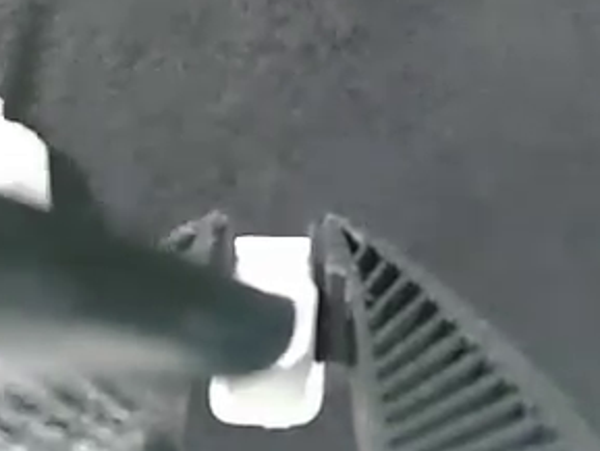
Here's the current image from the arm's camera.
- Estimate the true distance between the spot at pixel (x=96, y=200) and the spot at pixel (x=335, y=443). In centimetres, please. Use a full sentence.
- A string stretched from the spot at pixel (x=96, y=200) to the spot at pixel (x=335, y=443) would measure 6.7 cm.
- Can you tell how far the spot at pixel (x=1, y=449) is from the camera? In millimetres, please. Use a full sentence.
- Along the camera's viewing axis, the spot at pixel (x=1, y=449) is 90 mm out.
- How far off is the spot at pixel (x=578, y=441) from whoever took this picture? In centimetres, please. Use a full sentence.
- From the lens, the spot at pixel (x=578, y=441) is about 9.1 cm away.
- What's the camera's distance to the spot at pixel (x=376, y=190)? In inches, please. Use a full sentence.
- Measured from the camera, the spot at pixel (x=376, y=190) is 7.1 in away.
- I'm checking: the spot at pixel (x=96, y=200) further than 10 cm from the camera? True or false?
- True
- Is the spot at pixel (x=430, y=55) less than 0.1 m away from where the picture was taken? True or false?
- False
